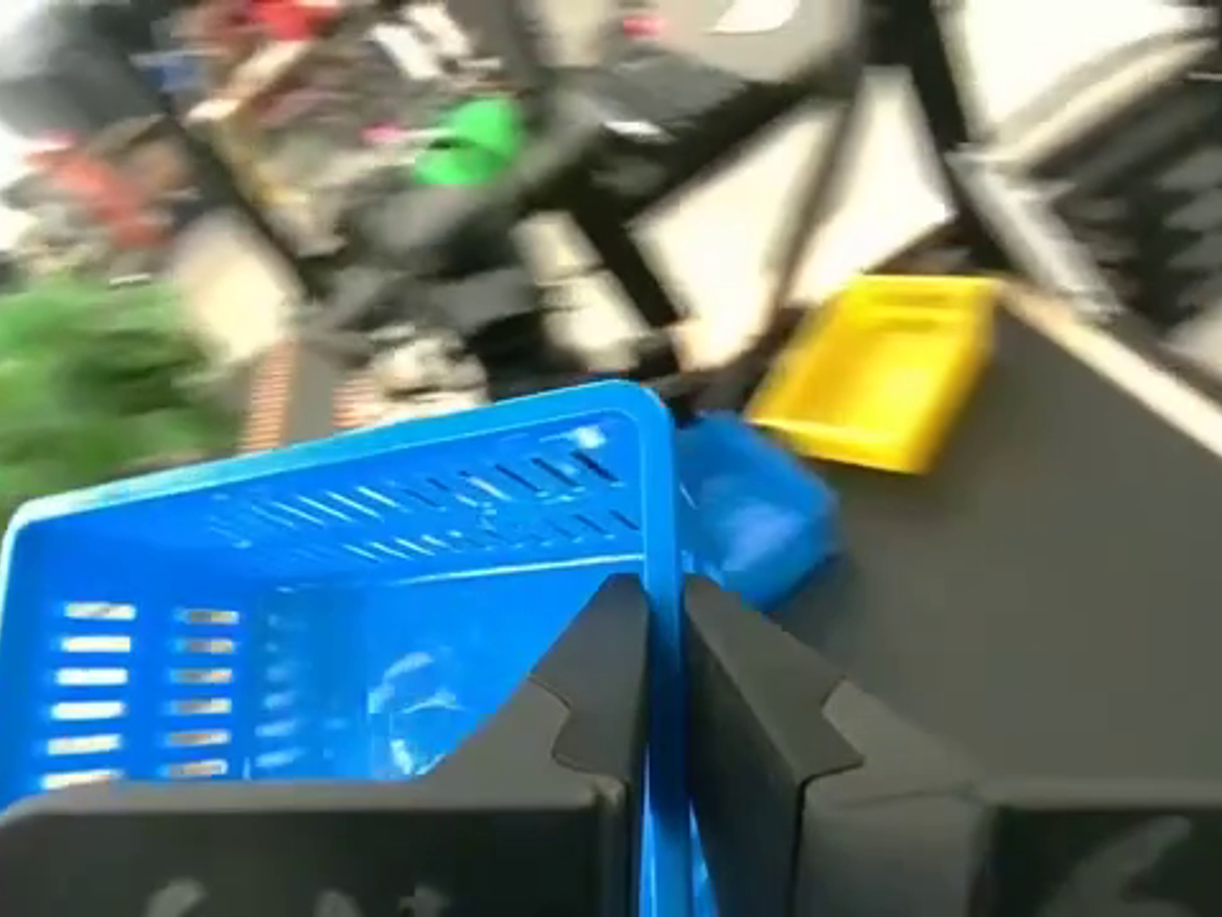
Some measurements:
1. Please report the distance between the lens and the blue basket @ (x=444, y=526). Measure in m.
roughly 0.164 m
2. From where this photo was taken, how far away is the top yellow basket @ (x=864, y=393) in m?
roughly 0.627 m
3. Is the top yellow basket @ (x=864, y=393)'s width bigger than 0.07 m?
yes
